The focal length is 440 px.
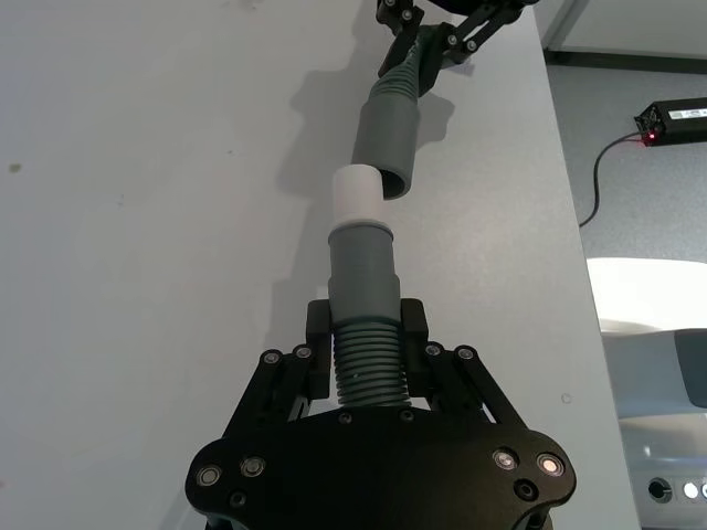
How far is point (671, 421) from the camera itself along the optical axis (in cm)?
67.1

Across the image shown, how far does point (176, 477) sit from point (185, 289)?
0.292 ft

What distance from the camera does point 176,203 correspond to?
24.5cm

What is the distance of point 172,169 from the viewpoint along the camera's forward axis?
0.254 metres

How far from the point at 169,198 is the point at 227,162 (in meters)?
0.039

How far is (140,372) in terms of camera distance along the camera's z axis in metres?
0.208

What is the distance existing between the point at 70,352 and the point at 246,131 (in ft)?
0.509

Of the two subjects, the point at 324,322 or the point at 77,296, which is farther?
the point at 77,296

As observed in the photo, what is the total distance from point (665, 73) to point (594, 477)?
1.737m

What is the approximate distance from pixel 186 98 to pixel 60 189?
0.301 ft

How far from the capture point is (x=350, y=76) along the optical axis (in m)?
0.288

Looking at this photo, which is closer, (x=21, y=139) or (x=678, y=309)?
(x=21, y=139)

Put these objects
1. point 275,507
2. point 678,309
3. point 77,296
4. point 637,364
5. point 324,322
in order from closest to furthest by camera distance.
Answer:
point 275,507 < point 324,322 < point 77,296 < point 637,364 < point 678,309

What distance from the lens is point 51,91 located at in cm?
26.8

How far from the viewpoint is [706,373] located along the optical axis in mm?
555

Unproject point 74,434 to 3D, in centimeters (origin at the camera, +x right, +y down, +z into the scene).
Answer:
(-12.7, 7.7, 19.6)

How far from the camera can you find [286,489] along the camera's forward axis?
93 mm

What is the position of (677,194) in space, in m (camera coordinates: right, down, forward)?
(0.963, -0.212, 1.273)

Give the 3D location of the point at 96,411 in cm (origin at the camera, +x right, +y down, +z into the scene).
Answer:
(-11.9, 6.7, 20.0)

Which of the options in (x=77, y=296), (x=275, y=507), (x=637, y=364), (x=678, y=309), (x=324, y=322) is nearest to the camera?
(x=275, y=507)

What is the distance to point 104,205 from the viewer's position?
0.791 ft

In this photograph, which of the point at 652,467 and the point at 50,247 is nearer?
the point at 50,247

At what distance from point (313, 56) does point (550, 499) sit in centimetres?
28.6
